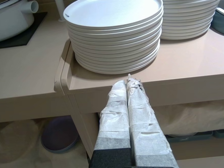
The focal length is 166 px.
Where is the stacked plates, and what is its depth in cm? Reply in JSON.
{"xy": [114, 33], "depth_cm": 32.8}
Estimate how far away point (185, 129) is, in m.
0.714
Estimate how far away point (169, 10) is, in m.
0.437
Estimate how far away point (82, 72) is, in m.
0.433
